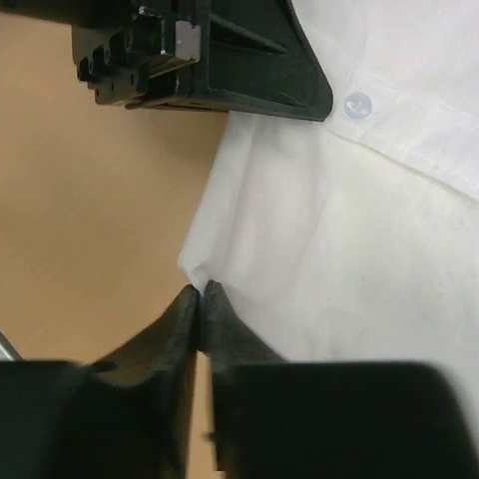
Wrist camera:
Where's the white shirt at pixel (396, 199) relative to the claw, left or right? right
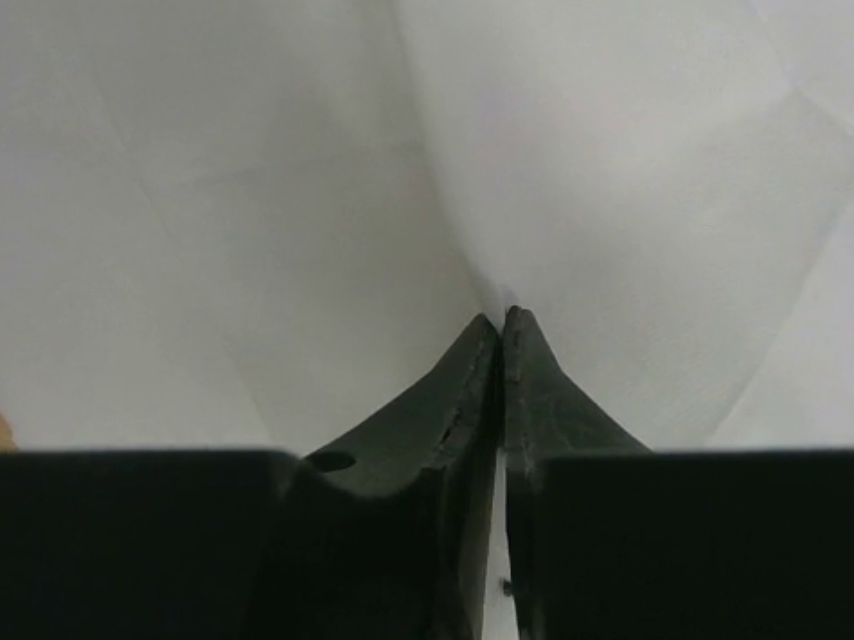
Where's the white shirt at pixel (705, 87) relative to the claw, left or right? right
